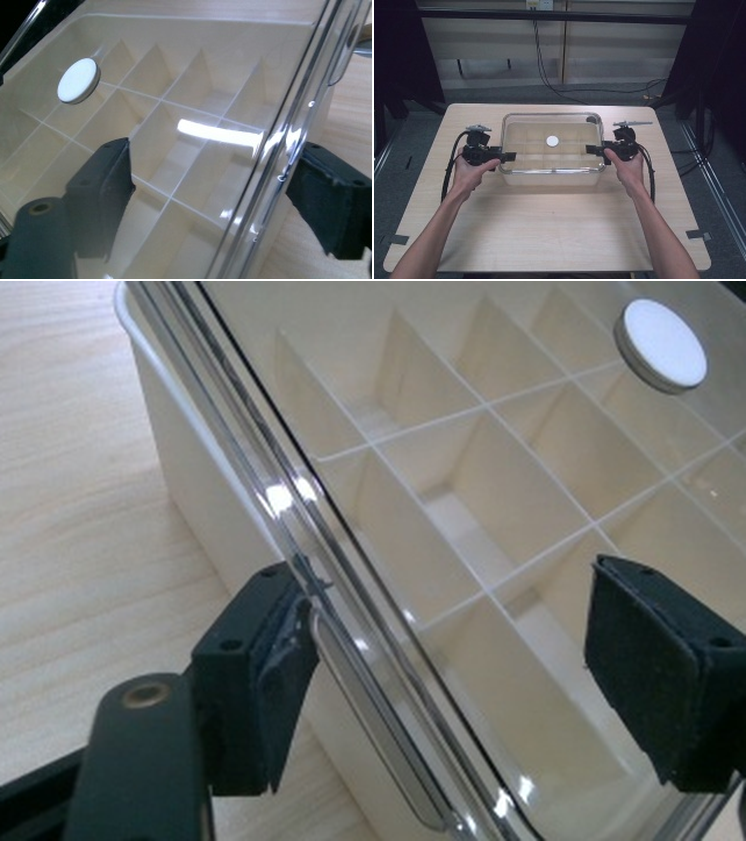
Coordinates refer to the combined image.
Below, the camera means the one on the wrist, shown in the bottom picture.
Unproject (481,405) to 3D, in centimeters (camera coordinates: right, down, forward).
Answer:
(4.3, -6.1, 19.7)

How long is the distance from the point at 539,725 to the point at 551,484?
87mm

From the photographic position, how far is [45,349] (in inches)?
8.76

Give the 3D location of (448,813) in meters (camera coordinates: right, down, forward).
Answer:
(0.011, 0.036, 0.070)

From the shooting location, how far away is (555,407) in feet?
0.762

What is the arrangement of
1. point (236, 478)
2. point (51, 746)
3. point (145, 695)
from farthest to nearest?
point (51, 746), point (236, 478), point (145, 695)

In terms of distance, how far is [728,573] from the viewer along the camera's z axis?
0.202 metres

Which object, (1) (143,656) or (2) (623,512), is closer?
(1) (143,656)

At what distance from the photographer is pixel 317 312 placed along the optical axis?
19.5cm

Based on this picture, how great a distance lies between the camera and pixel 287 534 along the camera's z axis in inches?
3.49

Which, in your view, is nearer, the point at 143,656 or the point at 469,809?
the point at 469,809

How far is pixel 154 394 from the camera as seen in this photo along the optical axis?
136mm

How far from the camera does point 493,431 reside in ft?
0.654

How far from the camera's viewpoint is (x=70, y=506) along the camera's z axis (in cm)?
18.8

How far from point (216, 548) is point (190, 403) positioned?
0.256 ft

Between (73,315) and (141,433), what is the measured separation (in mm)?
78

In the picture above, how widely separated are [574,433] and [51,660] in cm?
22.5
